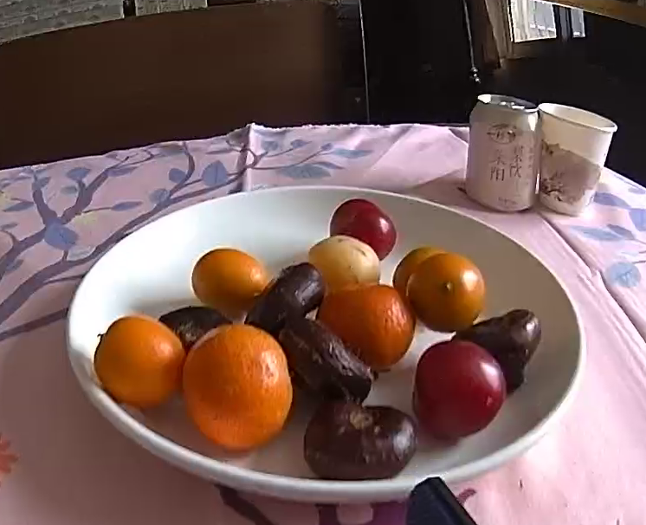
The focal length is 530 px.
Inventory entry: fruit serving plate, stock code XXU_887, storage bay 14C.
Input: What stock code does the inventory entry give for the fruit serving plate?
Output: Stock code XXU_887
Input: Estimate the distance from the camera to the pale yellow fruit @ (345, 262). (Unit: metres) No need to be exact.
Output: 0.28
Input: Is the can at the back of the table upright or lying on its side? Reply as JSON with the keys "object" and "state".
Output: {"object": "can", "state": "upright"}
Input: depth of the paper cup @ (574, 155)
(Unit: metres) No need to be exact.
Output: 0.41
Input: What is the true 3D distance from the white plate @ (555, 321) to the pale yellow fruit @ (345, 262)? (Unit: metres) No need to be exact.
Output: 0.11
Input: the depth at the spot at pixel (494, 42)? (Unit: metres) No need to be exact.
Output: 1.12
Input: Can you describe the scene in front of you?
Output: A large white plate of mixed fruit sits on a table with a pink cloth printed with branches and leaves. The plate holds orange citrus-like fruits, shiny dark red ones, a pale yellow one and several dark brown pieces. Behind it stand a light-coloured can and a paper cup, with a dark background beyond.
